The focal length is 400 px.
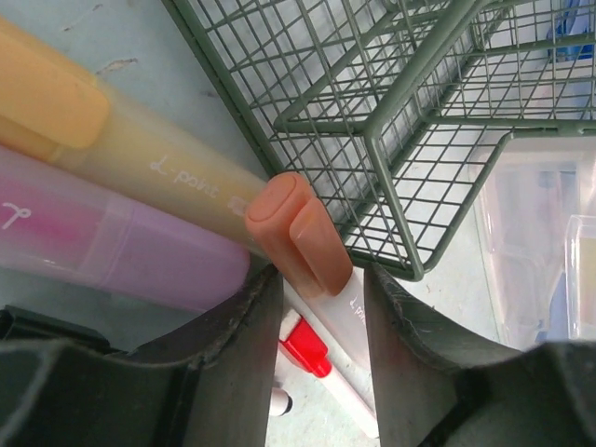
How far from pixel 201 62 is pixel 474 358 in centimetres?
10.9

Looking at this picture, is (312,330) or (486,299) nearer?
(312,330)

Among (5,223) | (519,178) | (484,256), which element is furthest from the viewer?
(484,256)

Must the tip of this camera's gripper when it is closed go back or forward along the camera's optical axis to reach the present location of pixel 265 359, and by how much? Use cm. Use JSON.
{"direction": "back", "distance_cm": 2.7}

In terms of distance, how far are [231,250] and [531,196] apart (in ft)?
0.701

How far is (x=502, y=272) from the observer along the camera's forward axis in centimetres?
30.4

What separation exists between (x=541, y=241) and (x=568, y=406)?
27.2 centimetres

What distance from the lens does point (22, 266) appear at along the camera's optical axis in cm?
8.9

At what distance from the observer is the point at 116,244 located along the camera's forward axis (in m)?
0.097

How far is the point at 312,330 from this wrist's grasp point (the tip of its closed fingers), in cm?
2.4

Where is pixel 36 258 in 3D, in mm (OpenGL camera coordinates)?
(-56, -7, -88)

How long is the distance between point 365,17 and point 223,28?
7.5 centimetres

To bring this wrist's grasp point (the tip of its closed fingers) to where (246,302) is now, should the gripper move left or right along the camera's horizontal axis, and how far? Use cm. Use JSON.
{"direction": "left", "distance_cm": 2.1}

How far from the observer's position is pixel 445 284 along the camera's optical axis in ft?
0.847

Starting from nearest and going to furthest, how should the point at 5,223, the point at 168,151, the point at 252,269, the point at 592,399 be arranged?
1. the point at 592,399
2. the point at 5,223
3. the point at 168,151
4. the point at 252,269

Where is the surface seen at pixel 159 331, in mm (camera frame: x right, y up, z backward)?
(-42, -33, -124)

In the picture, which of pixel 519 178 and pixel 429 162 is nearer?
pixel 429 162

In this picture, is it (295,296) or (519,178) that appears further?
(519,178)

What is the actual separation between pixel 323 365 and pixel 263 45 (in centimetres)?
12.2

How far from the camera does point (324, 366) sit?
16.2 centimetres

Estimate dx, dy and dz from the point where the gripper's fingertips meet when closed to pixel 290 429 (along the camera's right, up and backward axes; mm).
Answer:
(-11, -69, -20)

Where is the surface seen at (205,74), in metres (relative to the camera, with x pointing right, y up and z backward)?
(-0.028, 0.046, -0.125)

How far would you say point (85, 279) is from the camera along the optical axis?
0.096m

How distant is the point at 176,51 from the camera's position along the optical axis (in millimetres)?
118

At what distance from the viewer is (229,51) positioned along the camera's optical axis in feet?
0.412

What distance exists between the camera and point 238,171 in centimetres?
12.3

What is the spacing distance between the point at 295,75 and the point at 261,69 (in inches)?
0.60
